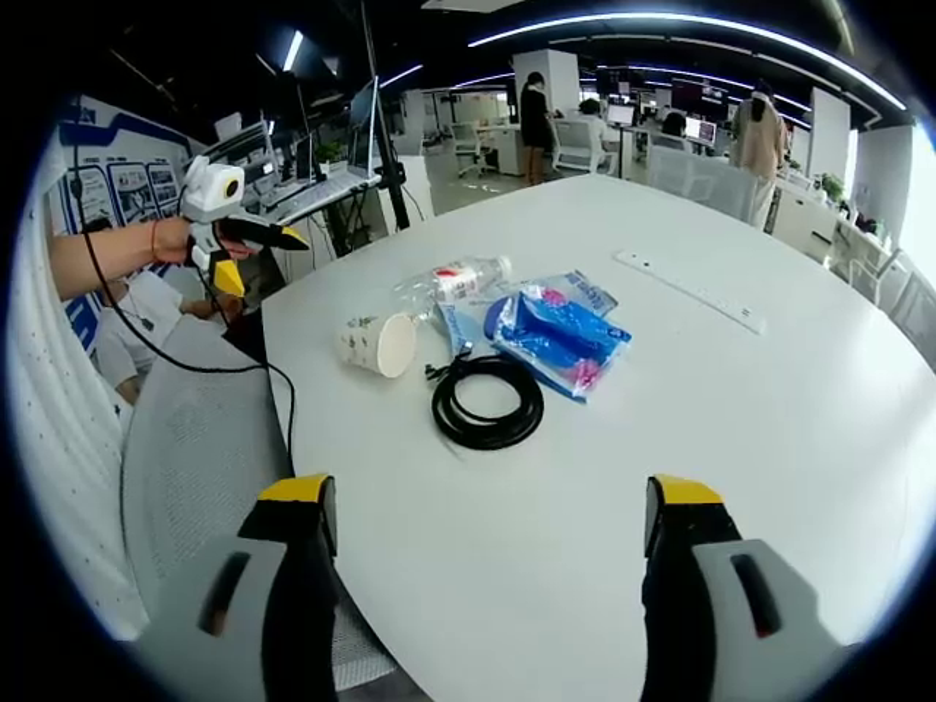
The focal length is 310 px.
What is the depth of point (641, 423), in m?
0.264
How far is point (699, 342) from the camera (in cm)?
32.8
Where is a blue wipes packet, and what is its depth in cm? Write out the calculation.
Pixel: (563, 342)
Edges: (502, 307), (606, 370)
Apparent size = √((606 - 502)² + (370 - 307)²) = 122 px
Actual size ≈ 13.6 cm
Depth = focal length × actual size / apparent size = 310 × 13.6 / 122 = 34.6 cm
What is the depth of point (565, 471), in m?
0.242
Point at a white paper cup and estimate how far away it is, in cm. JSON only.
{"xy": [378, 344], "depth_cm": 31.3}
